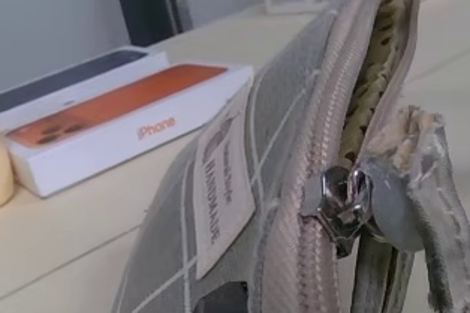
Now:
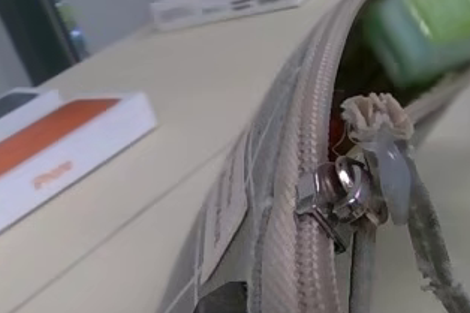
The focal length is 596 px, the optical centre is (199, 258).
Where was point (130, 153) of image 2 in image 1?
hidden
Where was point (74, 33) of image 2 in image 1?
[181, 4]
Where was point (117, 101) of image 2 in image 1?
[224, 70]
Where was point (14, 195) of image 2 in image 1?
[118, 140]
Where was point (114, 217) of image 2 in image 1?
hidden
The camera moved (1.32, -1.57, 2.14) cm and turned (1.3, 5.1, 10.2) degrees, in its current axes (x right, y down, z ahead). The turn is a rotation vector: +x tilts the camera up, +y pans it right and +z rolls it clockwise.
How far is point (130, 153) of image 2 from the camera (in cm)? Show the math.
Match in image 1: hidden, so can't triangulate
Estimated depth ≈ 38.2 cm
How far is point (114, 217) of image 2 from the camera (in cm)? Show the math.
Match in image 1: hidden, so can't triangulate
Estimated depth ≈ 30.9 cm
